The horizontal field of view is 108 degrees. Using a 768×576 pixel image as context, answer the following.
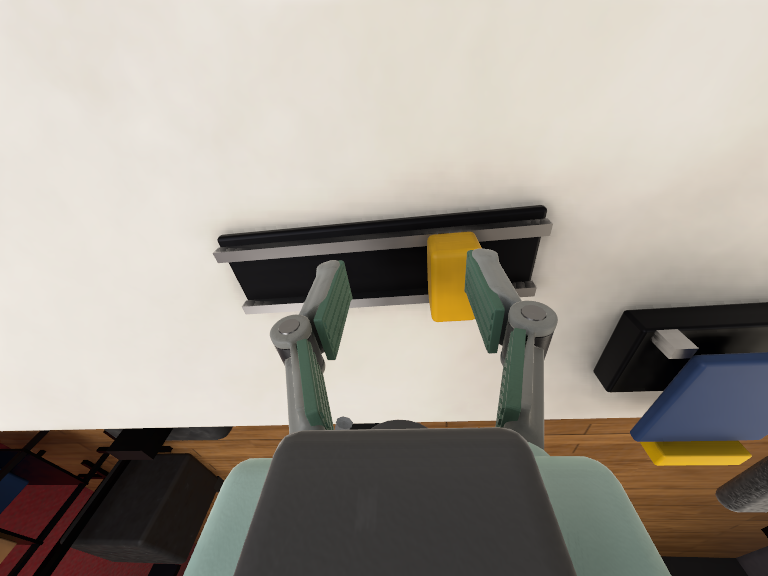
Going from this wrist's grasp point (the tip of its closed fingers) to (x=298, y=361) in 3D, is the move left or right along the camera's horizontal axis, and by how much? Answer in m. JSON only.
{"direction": "left", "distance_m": 0.039}

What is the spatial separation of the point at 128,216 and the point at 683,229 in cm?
37.4

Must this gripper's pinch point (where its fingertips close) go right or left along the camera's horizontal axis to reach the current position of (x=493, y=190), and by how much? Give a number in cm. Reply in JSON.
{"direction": "right", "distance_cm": 5.7}

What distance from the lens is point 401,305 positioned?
233mm

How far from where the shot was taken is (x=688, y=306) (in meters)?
0.222

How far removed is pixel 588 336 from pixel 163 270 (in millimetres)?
358

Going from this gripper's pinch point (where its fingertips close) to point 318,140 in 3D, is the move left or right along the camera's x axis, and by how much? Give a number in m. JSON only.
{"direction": "left", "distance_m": 0.048}

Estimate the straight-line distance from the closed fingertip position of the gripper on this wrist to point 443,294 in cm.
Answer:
4.7

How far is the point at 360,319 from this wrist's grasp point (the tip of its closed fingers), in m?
0.116

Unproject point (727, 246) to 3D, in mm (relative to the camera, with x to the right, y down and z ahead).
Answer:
(233, -28, 191)

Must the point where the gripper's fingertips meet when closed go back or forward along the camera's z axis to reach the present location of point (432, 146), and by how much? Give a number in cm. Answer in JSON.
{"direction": "forward", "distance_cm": 2.5}

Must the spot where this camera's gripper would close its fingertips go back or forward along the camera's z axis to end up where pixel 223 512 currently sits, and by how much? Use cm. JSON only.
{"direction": "back", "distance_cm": 8.8}

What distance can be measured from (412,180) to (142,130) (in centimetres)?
15.9

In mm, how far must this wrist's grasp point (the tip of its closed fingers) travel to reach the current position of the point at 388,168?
80

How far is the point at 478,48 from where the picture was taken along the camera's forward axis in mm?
135

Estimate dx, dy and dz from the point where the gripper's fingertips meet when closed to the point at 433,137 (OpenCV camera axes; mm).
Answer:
(17, -85, 23)

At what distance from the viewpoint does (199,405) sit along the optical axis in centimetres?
33.9

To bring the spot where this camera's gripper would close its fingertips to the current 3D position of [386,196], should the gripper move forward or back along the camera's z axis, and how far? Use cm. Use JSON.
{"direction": "forward", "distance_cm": 4.4}

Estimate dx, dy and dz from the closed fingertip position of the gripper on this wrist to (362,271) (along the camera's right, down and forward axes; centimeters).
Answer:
(-2.6, -1.2, 6.9)

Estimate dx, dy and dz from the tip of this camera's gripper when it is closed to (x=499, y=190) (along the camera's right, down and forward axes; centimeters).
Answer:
(6.1, -6.1, 3.9)
